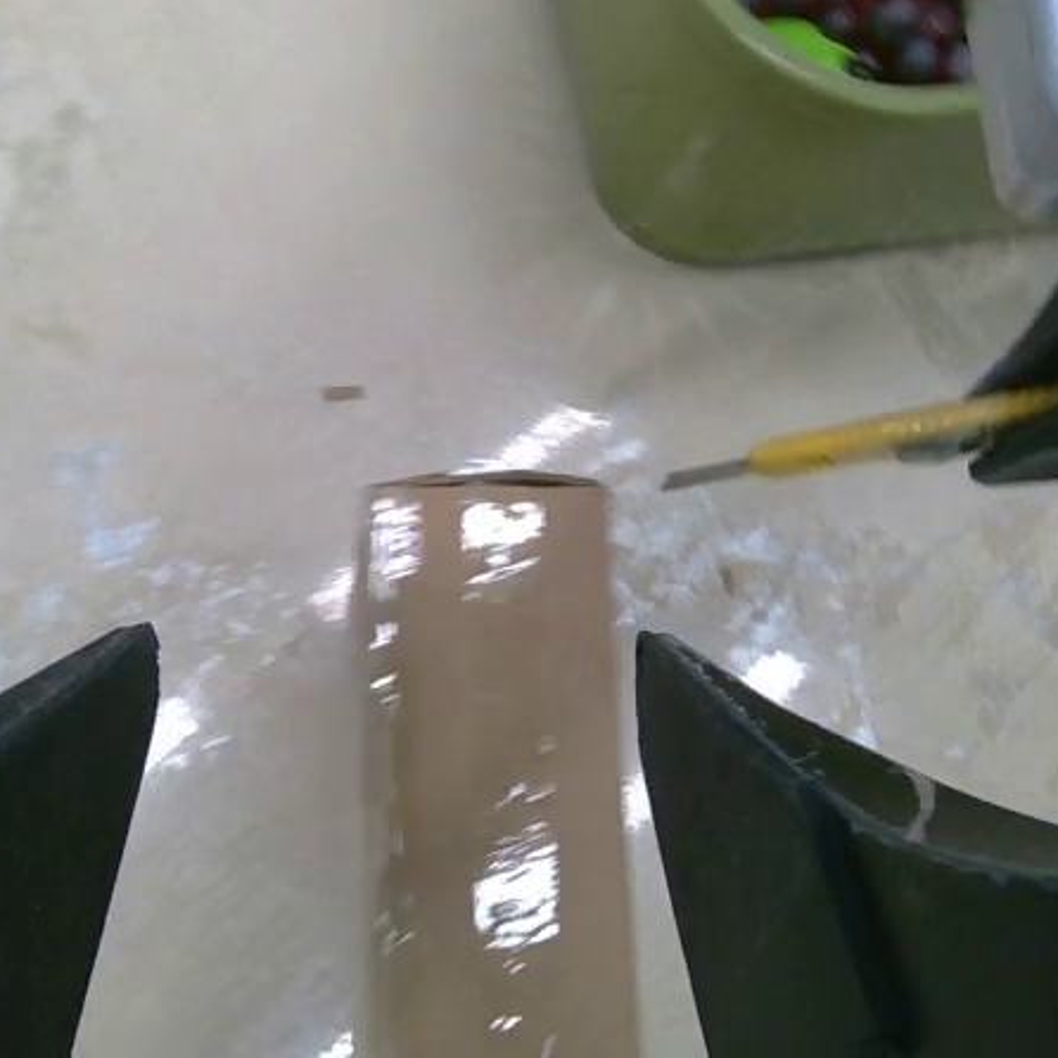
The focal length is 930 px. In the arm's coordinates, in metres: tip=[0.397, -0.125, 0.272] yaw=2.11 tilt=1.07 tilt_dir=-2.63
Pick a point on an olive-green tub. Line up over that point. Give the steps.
Olive-green tub: pixel (736, 157)
Where the gripper would land: (382, 669)
Offset right in the picture ≈ 0.129 m
Offset up in the picture ≈ 0.191 m
Picture right, in the arm's axes = (cos(yaw), sin(yaw)) = (cos(2.11), sin(2.11)) = (-0.513, 0.858)
Picture up, in the arm's axes = (-sin(yaw), cos(yaw)) = (-0.858, -0.513)
Move = offset right × picture right + offset up × picture up = 0.129 × (-0.513, 0.858) + 0.191 × (-0.858, -0.513) = (-0.230, 0.013) m
Target = tip + move = (0.397, -0.125) + (-0.230, 0.013) = (0.167, -0.112) m
Length of the move = √((-0.230)² + 0.013²) = 0.230 m
Lined up before moving (within 0.02 m)? 0.230 ≥ 0.02, so no
